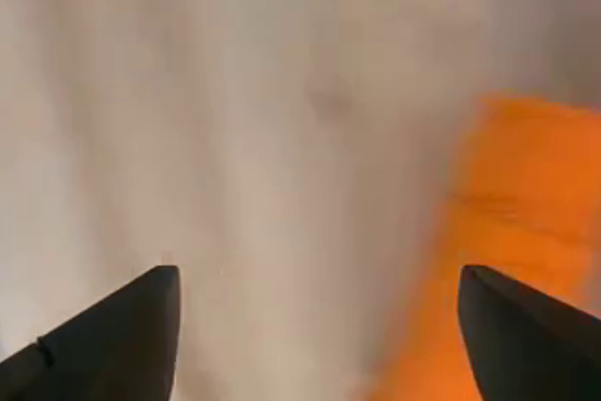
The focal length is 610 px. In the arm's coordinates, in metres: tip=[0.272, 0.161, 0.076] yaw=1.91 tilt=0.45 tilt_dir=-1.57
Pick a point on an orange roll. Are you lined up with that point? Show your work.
Orange roll: pixel (531, 214)
Spot straight below the gripper: (450, 181)
Error right in the image ≈ 0.029 m
Error up in the image ≈ 0.001 m
Image right, in the arm's axes = (cos(yaw), sin(yaw)) = (cos(1.91), sin(1.91)) = (-0.333, 0.943)
Image up, in the arm's axes = (-sin(yaw), cos(yaw)) = (-0.943, -0.333)
Move = error right × image right + error up × image up = 0.029 × (-0.333, 0.943) + 0.001 × (-0.943, -0.333) = (-0.011, 0.027) m
Target = tip + move = (0.272, 0.161) + (-0.011, 0.027) = (0.261, 0.188) m
Length of the move = √((-0.011)² + 0.027²) = 0.029 m
Lined up (within 0.02 m)? 0.029 ≥ 0.02, so no
